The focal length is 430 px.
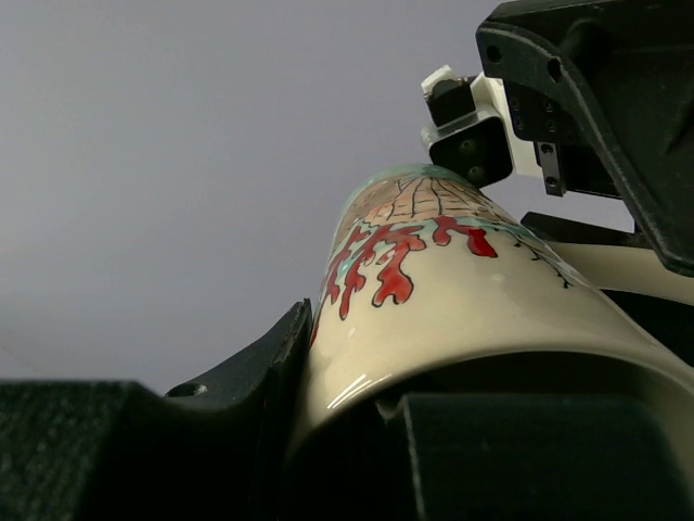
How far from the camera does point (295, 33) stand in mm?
582

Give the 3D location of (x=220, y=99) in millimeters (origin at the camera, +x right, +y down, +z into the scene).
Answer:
(-173, -228, 587)

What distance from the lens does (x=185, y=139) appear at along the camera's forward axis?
59.3 cm

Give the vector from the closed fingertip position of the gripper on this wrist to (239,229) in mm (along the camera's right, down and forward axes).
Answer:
(-151, -68, 478)

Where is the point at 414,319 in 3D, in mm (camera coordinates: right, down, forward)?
(13, 11, 80)

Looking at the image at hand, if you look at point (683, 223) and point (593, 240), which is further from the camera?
point (593, 240)

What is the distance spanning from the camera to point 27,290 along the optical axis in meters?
0.609

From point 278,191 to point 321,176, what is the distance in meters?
0.068

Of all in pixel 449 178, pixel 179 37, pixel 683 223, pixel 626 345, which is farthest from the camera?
pixel 179 37

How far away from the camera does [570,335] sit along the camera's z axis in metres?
0.070

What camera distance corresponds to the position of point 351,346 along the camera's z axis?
0.272 ft

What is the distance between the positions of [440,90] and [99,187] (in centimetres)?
53.9

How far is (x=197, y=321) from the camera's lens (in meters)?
0.647

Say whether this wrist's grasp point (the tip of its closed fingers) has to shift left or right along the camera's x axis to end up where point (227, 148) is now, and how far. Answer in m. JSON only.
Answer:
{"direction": "left", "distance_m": 0.162}

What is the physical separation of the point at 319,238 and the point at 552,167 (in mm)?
468

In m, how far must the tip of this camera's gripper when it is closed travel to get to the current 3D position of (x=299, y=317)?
0.022

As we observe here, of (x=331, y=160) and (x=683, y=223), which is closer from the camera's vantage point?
(x=683, y=223)

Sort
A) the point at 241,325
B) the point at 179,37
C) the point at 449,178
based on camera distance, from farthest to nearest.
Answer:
the point at 241,325 → the point at 179,37 → the point at 449,178

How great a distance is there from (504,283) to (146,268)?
0.628 m

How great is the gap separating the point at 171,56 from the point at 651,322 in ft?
2.045

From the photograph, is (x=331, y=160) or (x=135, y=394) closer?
(x=135, y=394)

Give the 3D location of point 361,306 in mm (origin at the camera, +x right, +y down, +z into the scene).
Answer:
(4, 9, 93)

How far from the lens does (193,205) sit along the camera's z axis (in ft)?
2.009

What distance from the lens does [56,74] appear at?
0.551m

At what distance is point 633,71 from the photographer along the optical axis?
0.129m

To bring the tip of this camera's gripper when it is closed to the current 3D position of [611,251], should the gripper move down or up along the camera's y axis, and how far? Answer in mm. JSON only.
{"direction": "up", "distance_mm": 22}

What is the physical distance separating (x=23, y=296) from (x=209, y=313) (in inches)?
10.44
